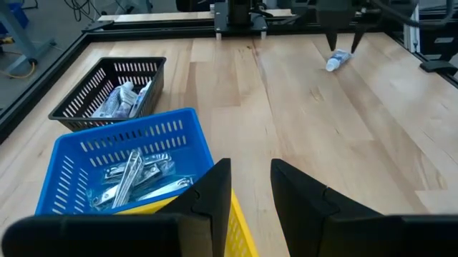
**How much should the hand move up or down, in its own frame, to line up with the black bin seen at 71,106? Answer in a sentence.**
The TCP, moving up or down in the gripper's frame to center on the black bin seen at 71,106, needs to go 20 millimeters down.

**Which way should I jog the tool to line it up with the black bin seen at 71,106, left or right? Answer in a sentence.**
With respect to the fingers, the black bin seen at 71,106 is located on the left.

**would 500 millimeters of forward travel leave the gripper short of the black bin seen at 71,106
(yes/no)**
No

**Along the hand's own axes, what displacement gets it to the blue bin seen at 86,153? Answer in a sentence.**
The hand-frame displacement from the fingertips to the blue bin seen at 86,153 is 179 millimeters left, 61 millimeters down and 145 millimeters forward.

